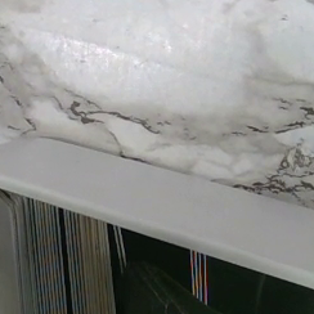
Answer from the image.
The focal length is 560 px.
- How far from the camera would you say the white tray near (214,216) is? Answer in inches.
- 5.9 inches
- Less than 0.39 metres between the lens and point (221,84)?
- Yes
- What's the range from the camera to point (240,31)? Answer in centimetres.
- 18.3 centimetres
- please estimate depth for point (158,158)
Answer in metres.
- 0.191 metres
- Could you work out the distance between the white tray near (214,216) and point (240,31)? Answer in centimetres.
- 6.4 centimetres
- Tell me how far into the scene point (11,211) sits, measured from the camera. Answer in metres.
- 0.175 metres
